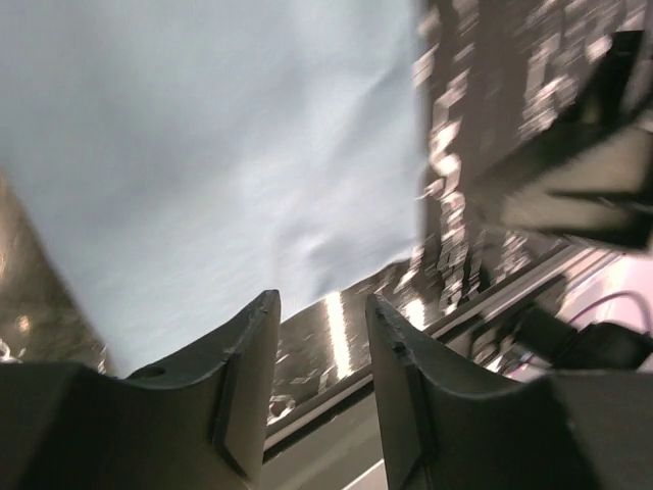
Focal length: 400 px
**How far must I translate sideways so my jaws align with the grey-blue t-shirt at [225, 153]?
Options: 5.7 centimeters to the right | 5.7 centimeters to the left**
5.7 centimeters to the left

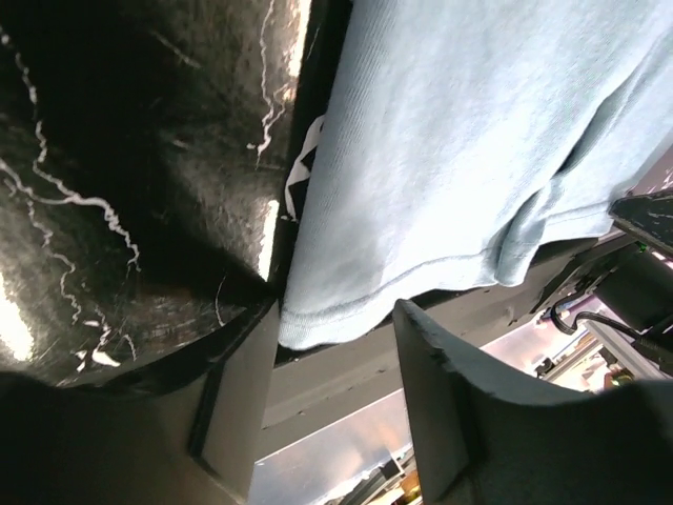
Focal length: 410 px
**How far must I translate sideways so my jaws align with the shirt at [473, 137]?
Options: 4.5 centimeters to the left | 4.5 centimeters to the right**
4.5 centimeters to the right

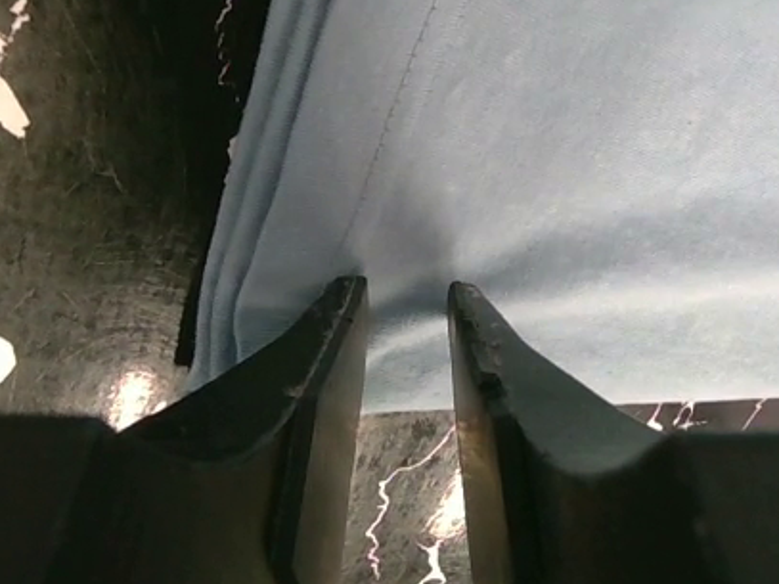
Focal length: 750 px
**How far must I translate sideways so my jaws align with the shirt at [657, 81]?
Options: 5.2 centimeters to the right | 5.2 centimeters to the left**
5.2 centimeters to the right

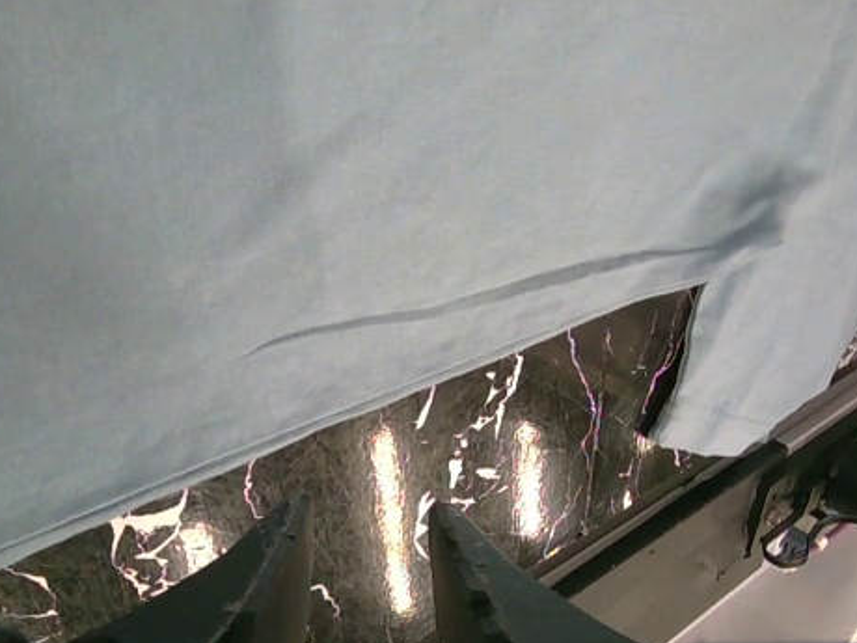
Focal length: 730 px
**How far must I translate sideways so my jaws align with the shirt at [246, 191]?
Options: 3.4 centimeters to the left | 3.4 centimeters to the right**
3.4 centimeters to the left

